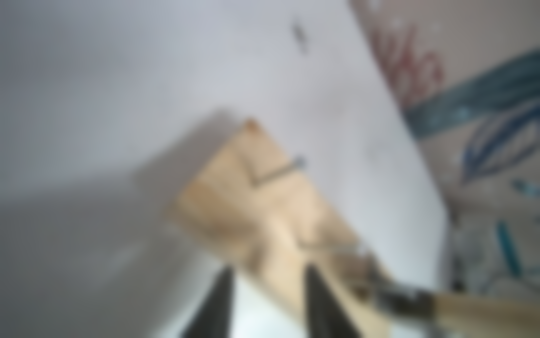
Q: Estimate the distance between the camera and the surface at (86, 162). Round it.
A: 11 centimetres
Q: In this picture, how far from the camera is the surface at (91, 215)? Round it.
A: 11 centimetres
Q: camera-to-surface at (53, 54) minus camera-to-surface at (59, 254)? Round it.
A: 2 centimetres
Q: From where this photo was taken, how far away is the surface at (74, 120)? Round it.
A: 11 centimetres
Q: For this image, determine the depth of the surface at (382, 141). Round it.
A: 36 centimetres
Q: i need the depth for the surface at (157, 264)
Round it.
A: 12 centimetres
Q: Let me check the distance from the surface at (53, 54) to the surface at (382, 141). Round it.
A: 43 centimetres
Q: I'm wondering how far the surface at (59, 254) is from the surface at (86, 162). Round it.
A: 5 centimetres
